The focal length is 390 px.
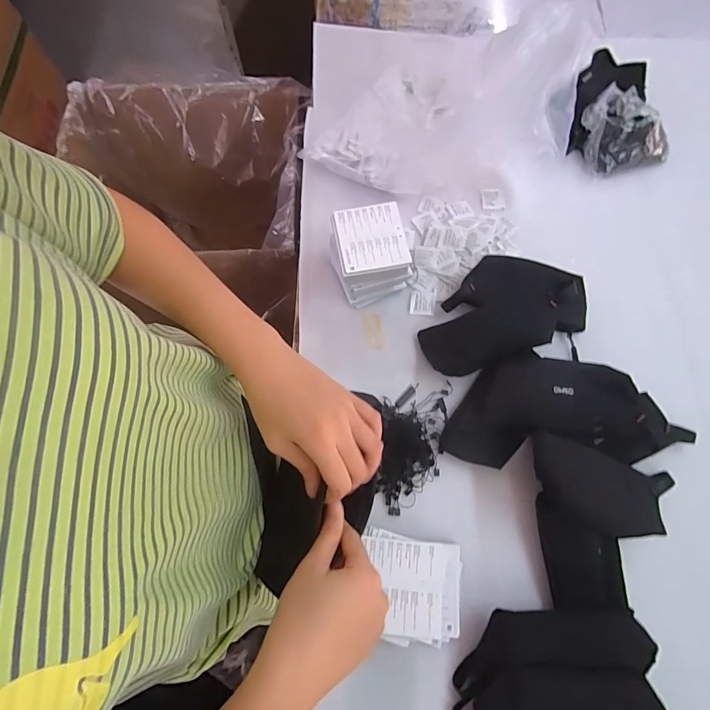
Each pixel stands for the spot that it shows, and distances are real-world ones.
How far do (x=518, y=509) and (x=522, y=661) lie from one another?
0.535ft

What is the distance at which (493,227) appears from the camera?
65.1 cm

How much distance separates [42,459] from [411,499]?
436 mm

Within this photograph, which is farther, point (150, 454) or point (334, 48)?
point (334, 48)

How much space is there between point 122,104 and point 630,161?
3.767 ft

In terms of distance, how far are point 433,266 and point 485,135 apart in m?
0.195

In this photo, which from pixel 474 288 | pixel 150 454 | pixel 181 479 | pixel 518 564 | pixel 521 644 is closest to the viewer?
pixel 150 454

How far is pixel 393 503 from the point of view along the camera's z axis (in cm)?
52.2

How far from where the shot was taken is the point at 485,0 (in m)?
0.846

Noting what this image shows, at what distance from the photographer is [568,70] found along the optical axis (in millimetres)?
529

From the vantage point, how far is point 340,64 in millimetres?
790

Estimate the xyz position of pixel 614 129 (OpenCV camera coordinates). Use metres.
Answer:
(0.442, -0.384, 0.678)

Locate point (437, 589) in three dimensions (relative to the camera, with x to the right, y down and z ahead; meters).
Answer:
(0.098, 0.282, 0.466)

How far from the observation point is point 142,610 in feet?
0.657

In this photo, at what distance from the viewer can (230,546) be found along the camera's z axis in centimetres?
30.1

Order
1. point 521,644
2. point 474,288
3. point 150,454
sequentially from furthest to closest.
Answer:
point 474,288, point 521,644, point 150,454

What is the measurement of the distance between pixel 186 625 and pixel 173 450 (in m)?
0.106

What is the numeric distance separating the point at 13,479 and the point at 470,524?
500 millimetres

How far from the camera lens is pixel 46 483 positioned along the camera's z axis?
0.177m

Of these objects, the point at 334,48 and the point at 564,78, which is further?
the point at 334,48

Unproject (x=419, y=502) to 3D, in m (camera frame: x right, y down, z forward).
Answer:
(0.086, 0.200, 0.526)

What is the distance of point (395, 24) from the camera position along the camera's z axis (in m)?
0.850

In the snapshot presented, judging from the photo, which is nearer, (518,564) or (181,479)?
(181,479)
